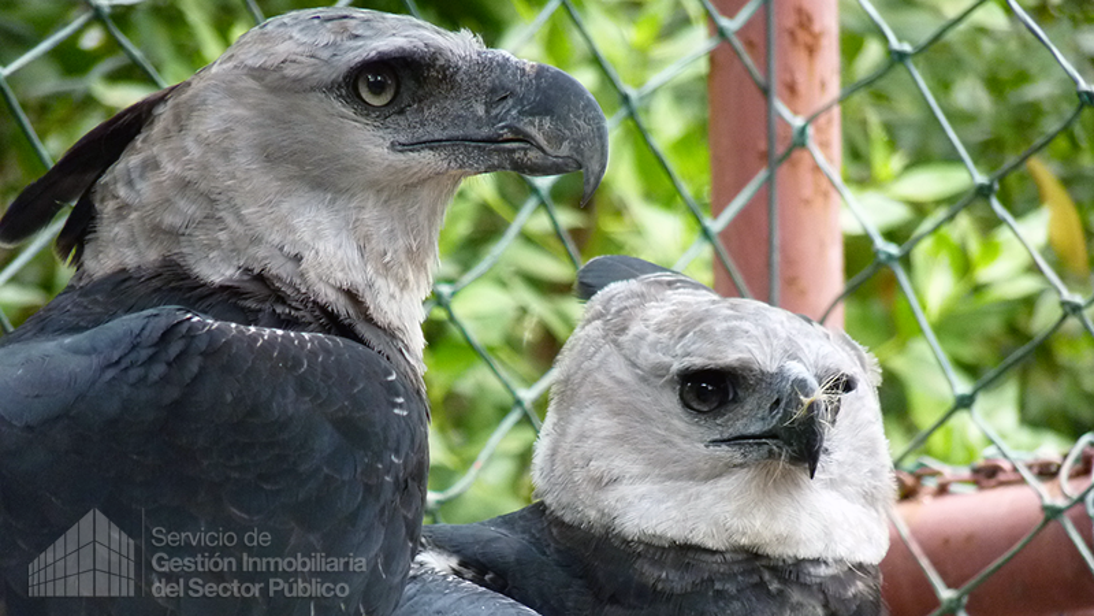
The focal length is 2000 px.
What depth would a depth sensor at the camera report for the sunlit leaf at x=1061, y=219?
115 cm.
